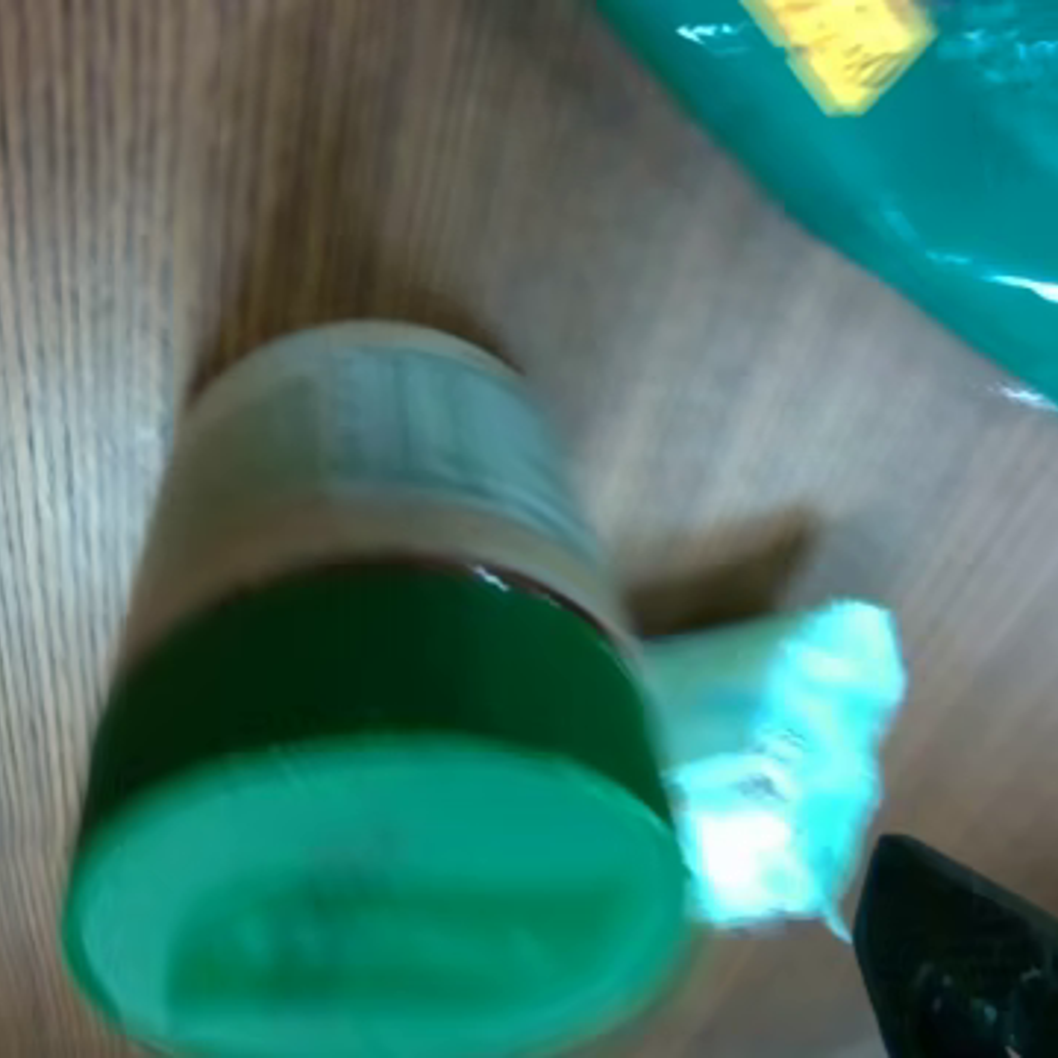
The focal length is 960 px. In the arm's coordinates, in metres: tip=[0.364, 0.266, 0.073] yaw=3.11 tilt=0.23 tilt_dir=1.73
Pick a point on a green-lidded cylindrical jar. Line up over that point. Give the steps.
Green-lidded cylindrical jar: at (365, 768)
Where the gripper would land: (398, 875)
Error right in the image ≈ -0.003 m
Error up in the image ≈ 0.023 m
Image right, in the arm's axes = (cos(yaw), sin(yaw)) = (cos(3.11), sin(3.11)) = (-1.000, 0.032)
Image up, in the arm's axes = (-sin(yaw), cos(yaw)) = (-0.032, -1.000)
Move = error right × image right + error up × image up = -0.003 × (-1.000, 0.032) + 0.023 × (-0.032, -1.000) = (0.002, -0.023) m
Target = tip + move = (0.364, 0.266) + (0.002, -0.023) = (0.366, 0.243) m
Length of the move = √(0.002² + (-0.023)²) = 0.023 m
Lined up already (within 0.02 m)? 0.023 ≥ 0.02, so no
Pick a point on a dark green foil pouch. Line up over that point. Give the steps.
Dark green foil pouch: at (997, 148)
Where the gripper would land: (398, 875)
Error right in the image ≈ 0.078 m
Error up in the image ≈ 0.051 m
Image right, in the arm's axes = (cos(yaw), sin(yaw)) = (cos(3.11), sin(3.11)) = (-1.000, 0.032)
Image up, in the arm's axes = (-sin(yaw), cos(yaw)) = (-0.032, -1.000)
Move = error right × image right + error up × image up = 0.078 × (-1.000, 0.032) + 0.051 × (-0.032, -1.000) = (-0.080, -0.049) m
Target = tip + move = (0.364, 0.266) + (-0.080, -0.049) = (0.284, 0.217) m
Length of the move = √((-0.080)² + (-0.049)²) = 0.094 m
Lined up already (within 0.02 m)? 0.094 ≥ 0.02, so no
